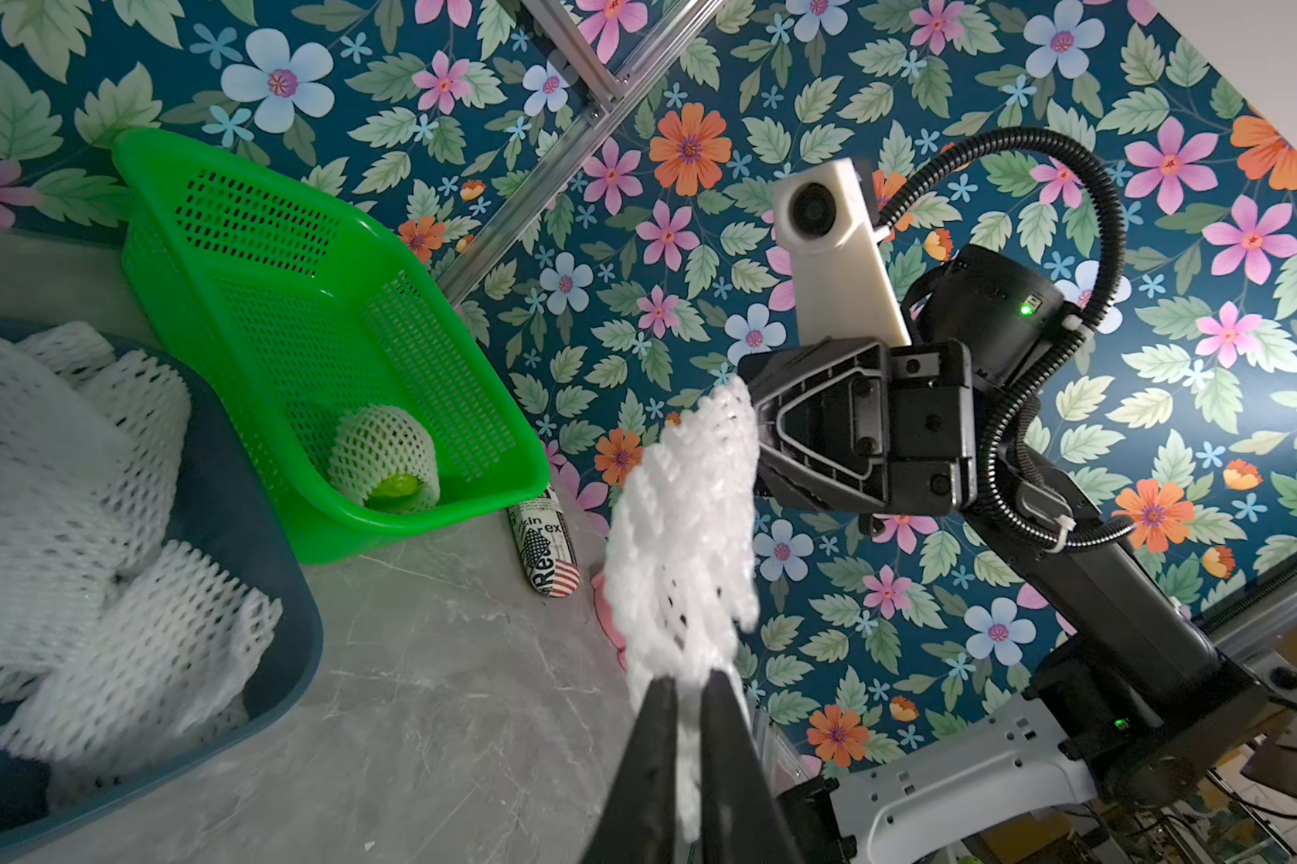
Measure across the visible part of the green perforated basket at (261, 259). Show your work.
Physical span ≈ 36.9 cm
Edge pixels: (193, 140), (436, 528)
Span in the image = √((436 - 193)² + (528 - 140)²) = 458 px
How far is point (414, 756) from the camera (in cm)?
36.8
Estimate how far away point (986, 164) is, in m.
0.666
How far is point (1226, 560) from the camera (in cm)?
65.4
